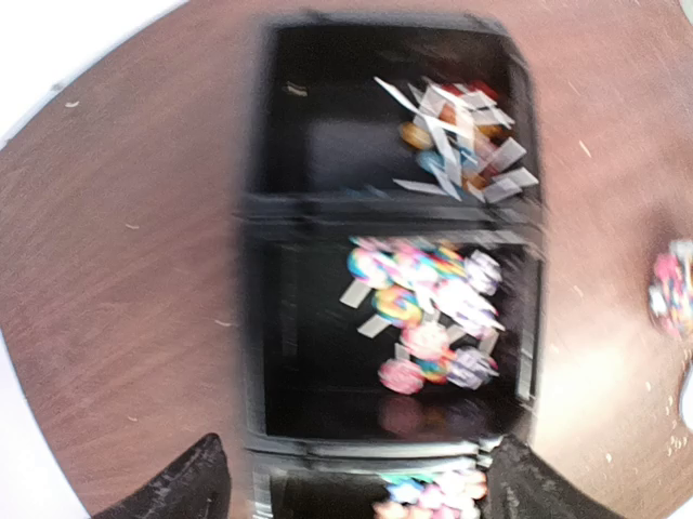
| the surface at (128,457) distance from lens | 0.257 m |
| real distance the surface at (632,384) to the surface at (49,250) | 0.539 m |
| the surface at (159,17) distance from lens | 0.255 m |
| estimated depth of the surface at (573,230) | 0.242 m |
| the surface at (416,338) z-depth | 0.237 m |
